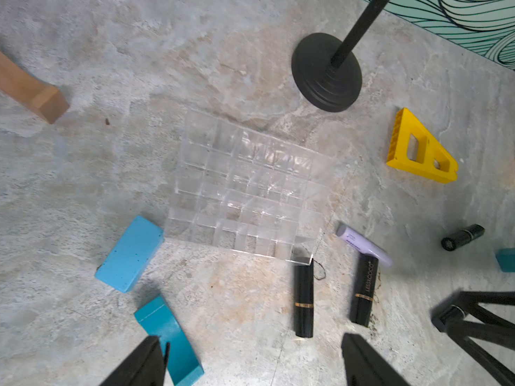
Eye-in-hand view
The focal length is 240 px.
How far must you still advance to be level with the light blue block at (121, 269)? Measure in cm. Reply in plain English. It's 9.2 cm.
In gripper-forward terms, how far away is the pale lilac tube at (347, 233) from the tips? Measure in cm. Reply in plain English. About 18.9 cm.
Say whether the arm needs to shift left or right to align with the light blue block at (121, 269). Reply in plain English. Hmm, left.
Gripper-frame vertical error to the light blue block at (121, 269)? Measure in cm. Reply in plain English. It's 3.9 cm down.
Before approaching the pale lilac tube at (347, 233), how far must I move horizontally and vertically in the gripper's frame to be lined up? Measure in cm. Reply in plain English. It's 11.7 cm to the right and 6.5 cm down.
